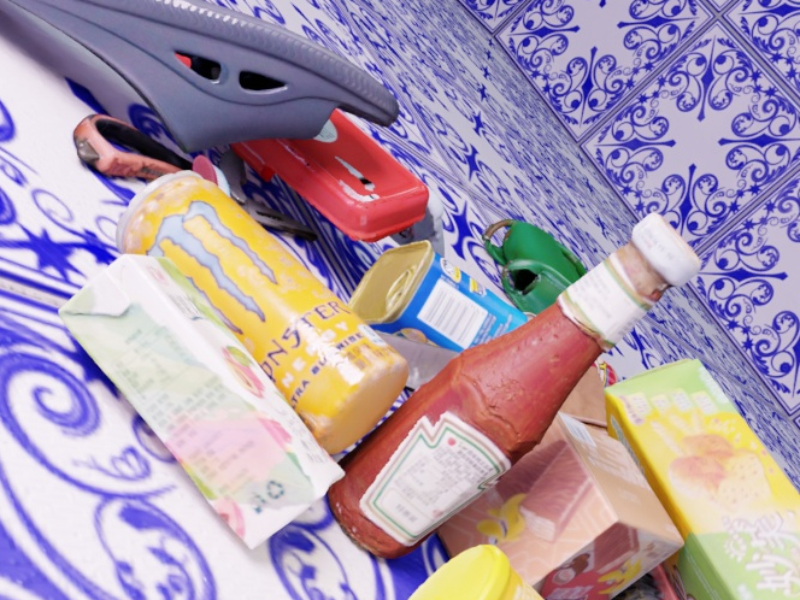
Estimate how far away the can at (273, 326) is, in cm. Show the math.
Endpoints: (145, 188), (382, 419)
Actual size ≈ 15.5 cm
Size in the image = √((382 − 145)² + (419 − 188)²) = 331 px
Focal length ≈ 1110 px
Distance = focal length × actual size ÷ size in the image = 1110 × 15.5 ÷ 331 = 52.0 cm
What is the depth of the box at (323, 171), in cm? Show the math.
Endpoints: (272, 140), (442, 251)
Actual size ≈ 14.1 cm
Size in the image = √((442 − 272)² + (251 − 140)²) = 203 px
Distance = focal length × actual size ÷ size in the image = 1110 × 14.1 ÷ 203 = 77.1 cm
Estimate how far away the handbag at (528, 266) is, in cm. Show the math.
Endpoints: (488, 226), (556, 299)
Actual size ≈ 10.6 cm
Size in the image = √((556 − 488)² + (299 − 226)²) = 100 px
Distance = focal length × actual size ÷ size in the image = 1110 × 10.6 ÷ 100 = 117.7 cm
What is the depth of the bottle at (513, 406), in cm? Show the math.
Endpoints: (349, 538), (675, 230)
Actual size ≈ 21.0 cm
Size in the image = √((675 − 349)² + (538 − 230)²) = 448 px
Distance = focal length × actual size ÷ size in the image = 1110 × 21.0 ÷ 448 = 52.0 cm
